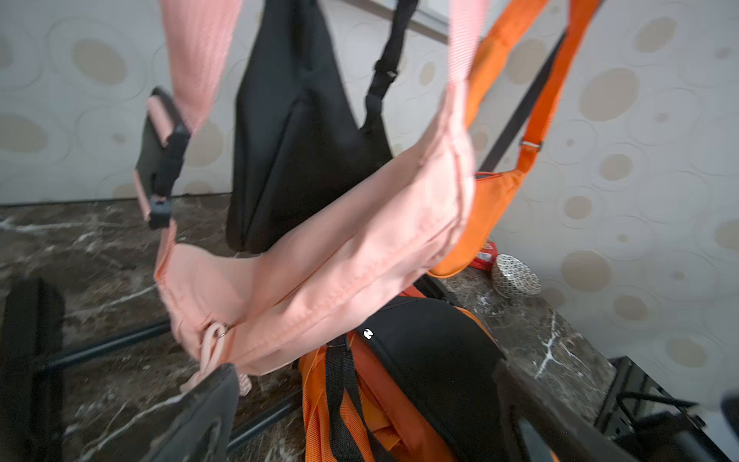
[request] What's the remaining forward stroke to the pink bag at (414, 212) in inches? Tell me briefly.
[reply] 3.0 inches ahead.
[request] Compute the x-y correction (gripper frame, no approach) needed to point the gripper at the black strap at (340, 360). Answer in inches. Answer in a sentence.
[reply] It's 1.3 inches left and 7.7 inches down.
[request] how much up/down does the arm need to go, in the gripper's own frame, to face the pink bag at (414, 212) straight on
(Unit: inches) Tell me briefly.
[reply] About 1.2 inches up.
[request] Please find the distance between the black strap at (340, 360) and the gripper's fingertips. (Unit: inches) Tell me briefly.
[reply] Roughly 10.0 inches.
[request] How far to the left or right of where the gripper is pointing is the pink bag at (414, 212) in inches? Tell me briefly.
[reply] Roughly 1.1 inches right.
